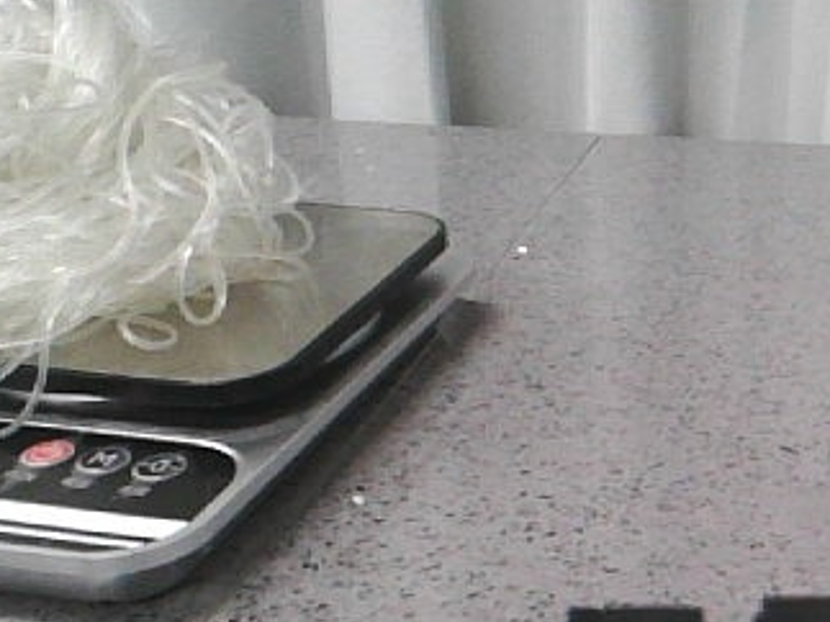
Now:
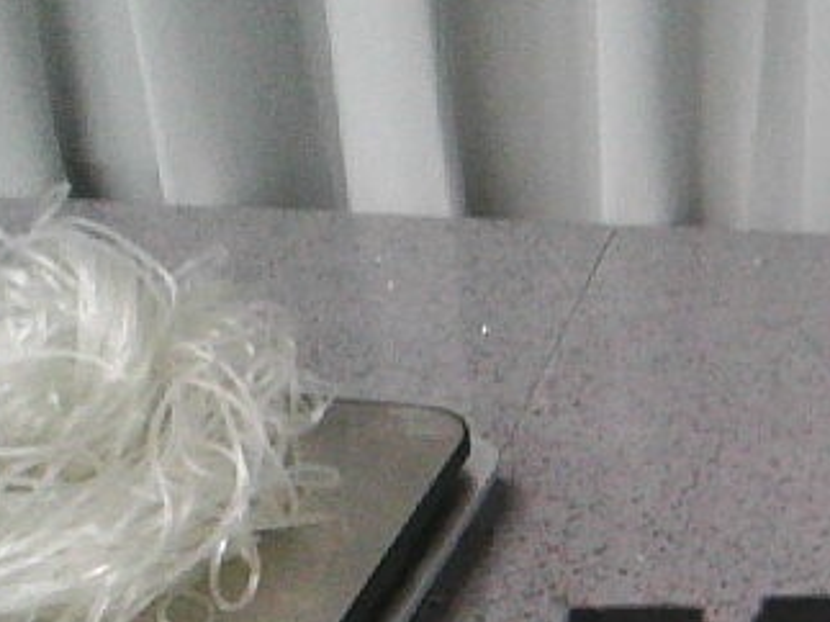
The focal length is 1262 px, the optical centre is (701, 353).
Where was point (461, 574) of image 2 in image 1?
[433, 365]
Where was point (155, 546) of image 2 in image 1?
[120, 244]
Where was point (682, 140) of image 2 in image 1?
[668, 52]
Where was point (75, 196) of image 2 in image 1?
hidden
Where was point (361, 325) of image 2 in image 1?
[339, 192]
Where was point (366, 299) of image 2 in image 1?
[345, 175]
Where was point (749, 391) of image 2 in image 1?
[731, 248]
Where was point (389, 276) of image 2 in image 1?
[369, 160]
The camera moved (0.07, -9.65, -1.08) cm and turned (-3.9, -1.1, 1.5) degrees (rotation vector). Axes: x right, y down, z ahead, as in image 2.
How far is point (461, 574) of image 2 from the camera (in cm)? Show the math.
Same point in image 1: (433, 365)
Lens distortion: small
Corrected for the turn = (433, 365) rotated by (3.9, 1.1, -1.5) degrees = (457, 286)
Parallax in y = 286 − 574 = -288 px
Pixels from centre = 286 − 353 = -67 px
Depth = (focal length × move down − pixels from centre × move ahead) ÷ parallax = (1262 × (-9.65) − (-67) × (-1.08)) ÷ (-288) = (-12178.3 − 72.36) ÷ (-288) = -12250.66 ÷ (-288) = 42.5 cm
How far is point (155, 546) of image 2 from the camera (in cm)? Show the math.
Same point in image 1: (120, 244)
Lens distortion: small
Corrected for the turn = (120, 244) rotated by (3.9, 1.1, -1.5) degrees = (141, 173)
Parallax in y = 173 − 546 = -373 px
Pixels from centre = 173 − 353 = -180 px
Depth = (focal length × move down − pixels from centre × move ahead) ÷ parallax = (1262 × (-9.65) − (-180) × (-1.08)) ÷ (-373) = (-12178.3 − 194.4) ÷ (-373) = -12372.7 ÷ (-373) = 33.2 cm
